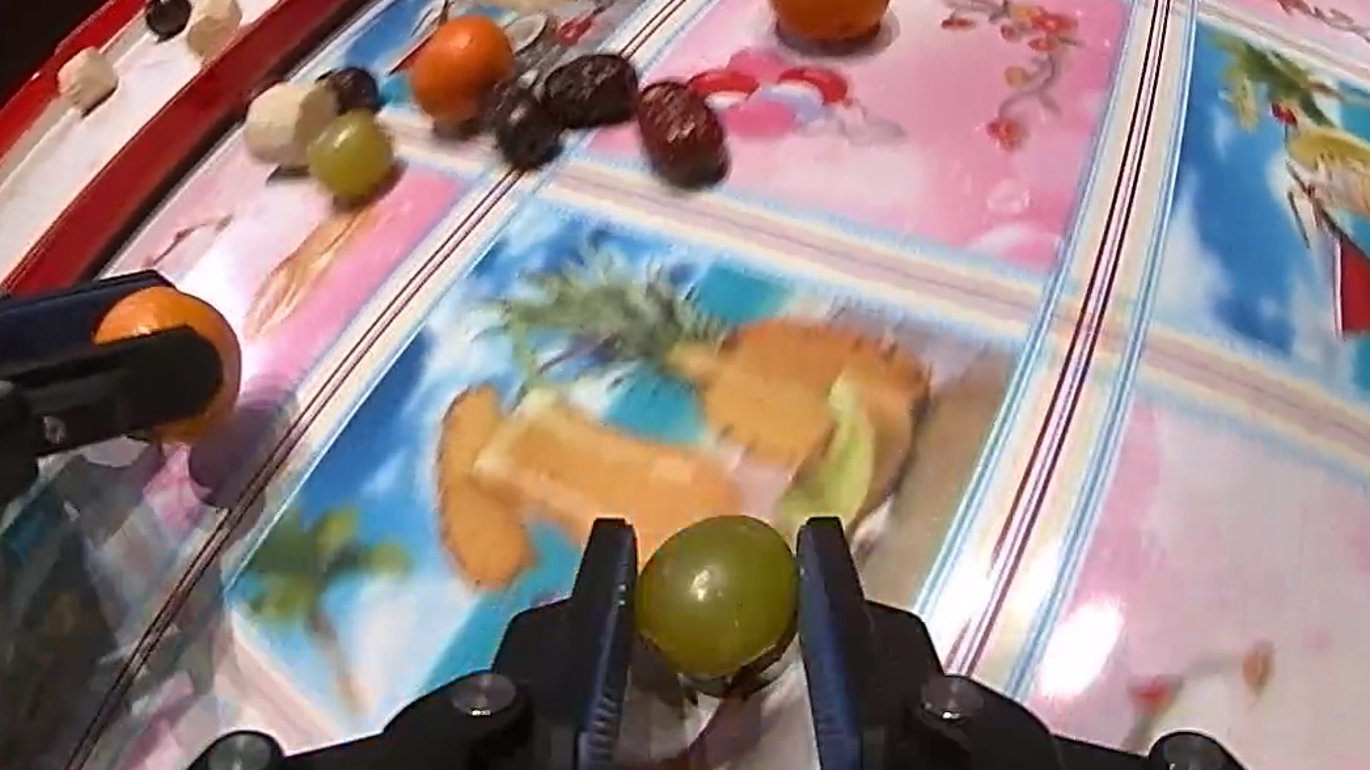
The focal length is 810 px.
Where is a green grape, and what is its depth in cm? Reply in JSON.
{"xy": [715, 600], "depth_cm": 11.2}
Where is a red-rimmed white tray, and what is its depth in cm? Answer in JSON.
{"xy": [46, 186], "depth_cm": 28.5}
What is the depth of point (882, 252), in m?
0.17
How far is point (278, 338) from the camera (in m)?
0.19
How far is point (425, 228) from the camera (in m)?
0.21
